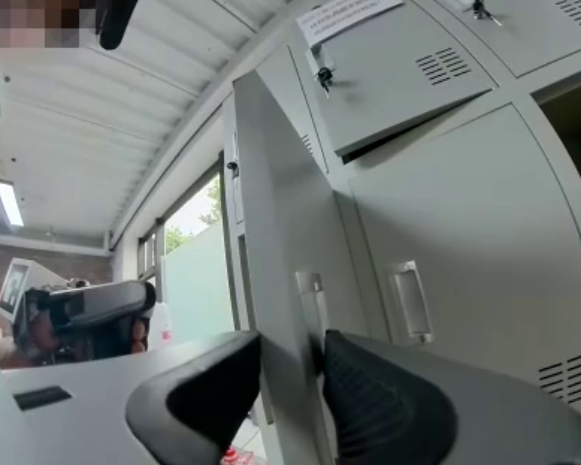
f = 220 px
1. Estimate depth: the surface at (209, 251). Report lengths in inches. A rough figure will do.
82 inches, roughly.
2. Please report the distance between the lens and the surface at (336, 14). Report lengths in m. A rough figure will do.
Around 0.37 metres.
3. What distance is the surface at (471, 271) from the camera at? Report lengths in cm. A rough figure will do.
It's roughly 22 centimetres from the lens.
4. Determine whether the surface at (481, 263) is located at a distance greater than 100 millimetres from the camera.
Yes.
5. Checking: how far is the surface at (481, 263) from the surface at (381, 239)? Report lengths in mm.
It comes to 133 millimetres.
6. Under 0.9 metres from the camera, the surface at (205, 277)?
No.
